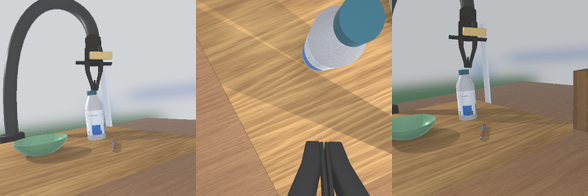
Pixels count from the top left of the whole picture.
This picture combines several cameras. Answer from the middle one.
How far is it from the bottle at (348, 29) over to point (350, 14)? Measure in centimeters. I'd say 0.9 centimeters.
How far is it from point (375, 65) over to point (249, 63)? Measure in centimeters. I'd say 20.4 centimeters.
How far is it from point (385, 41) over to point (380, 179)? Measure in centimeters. I'd say 126.5 centimeters.
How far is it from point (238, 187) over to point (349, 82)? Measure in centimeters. I'd say 117.9 centimeters.
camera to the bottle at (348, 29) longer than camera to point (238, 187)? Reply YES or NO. NO
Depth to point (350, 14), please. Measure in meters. 0.088 meters.
